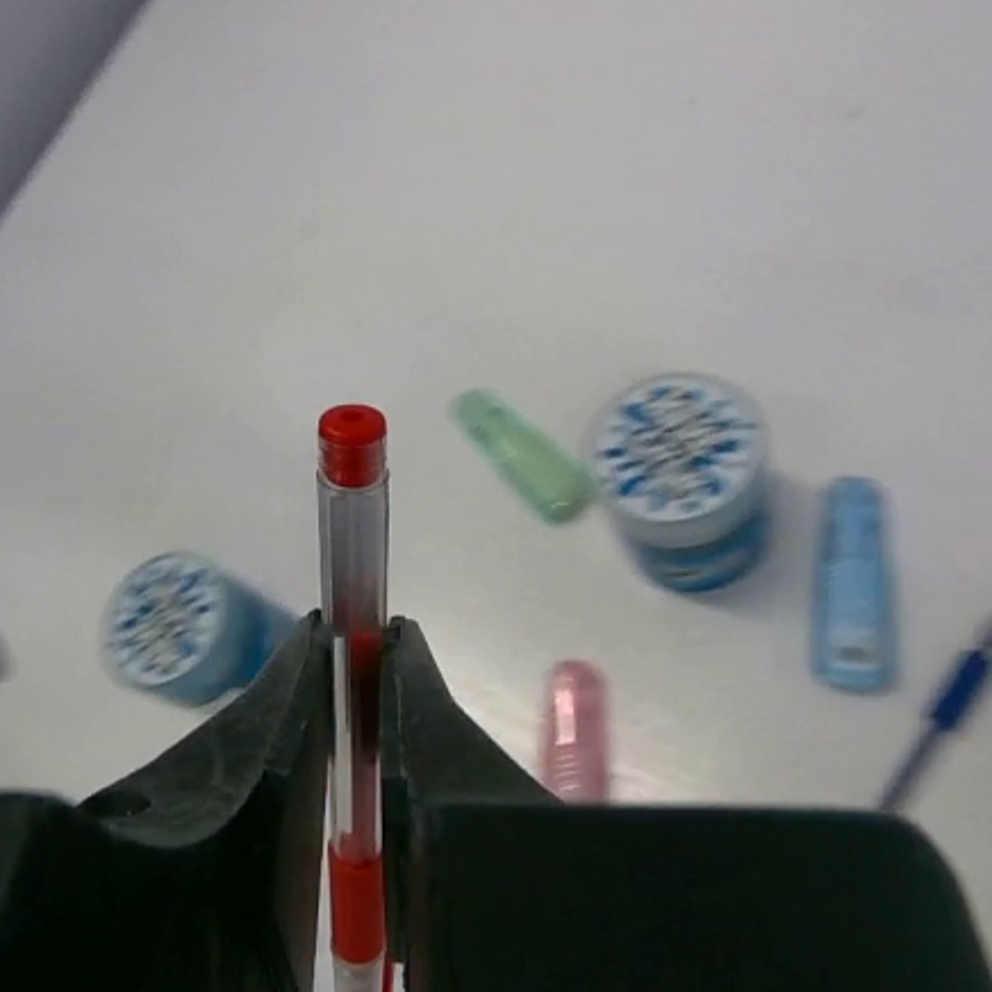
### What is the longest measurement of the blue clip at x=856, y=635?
3.3 inches

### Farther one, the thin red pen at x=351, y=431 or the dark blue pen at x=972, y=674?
the dark blue pen

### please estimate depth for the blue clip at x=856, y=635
12.8 inches

